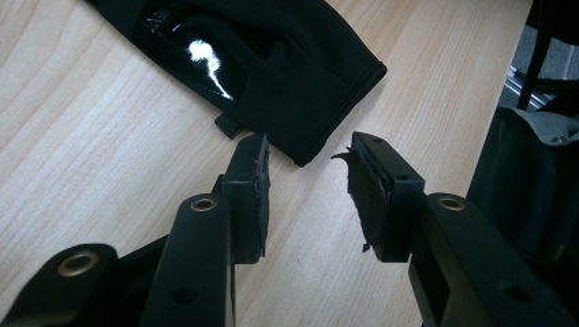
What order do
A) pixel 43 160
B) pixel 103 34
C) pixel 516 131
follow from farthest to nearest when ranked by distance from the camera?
1. pixel 516 131
2. pixel 103 34
3. pixel 43 160

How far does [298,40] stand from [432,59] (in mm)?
99

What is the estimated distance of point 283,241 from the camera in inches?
5.88

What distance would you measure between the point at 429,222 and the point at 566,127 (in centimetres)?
30.8

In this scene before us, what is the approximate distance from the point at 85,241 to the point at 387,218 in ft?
0.425

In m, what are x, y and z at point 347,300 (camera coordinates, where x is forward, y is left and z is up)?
(0.149, -0.029, -0.069)

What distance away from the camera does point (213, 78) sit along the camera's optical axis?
6.04 inches

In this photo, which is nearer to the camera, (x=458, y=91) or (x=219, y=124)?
(x=219, y=124)

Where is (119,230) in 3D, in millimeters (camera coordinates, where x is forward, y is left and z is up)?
(135, 78, -31)

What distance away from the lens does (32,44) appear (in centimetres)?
14.8

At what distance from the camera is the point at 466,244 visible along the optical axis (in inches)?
2.38

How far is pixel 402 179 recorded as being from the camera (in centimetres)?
7.8

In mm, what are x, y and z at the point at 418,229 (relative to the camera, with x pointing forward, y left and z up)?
(78, -34, -18)

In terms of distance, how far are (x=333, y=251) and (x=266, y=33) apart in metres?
0.124

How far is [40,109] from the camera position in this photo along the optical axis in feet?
0.463

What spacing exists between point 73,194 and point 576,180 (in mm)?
314

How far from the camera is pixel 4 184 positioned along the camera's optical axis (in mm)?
130

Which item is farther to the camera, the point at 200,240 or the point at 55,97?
the point at 55,97

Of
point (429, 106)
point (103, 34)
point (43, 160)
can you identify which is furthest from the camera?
point (429, 106)

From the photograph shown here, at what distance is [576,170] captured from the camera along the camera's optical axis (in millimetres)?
216

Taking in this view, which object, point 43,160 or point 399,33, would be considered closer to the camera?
point 43,160

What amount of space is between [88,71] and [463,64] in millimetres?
232

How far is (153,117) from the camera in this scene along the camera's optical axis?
152 millimetres
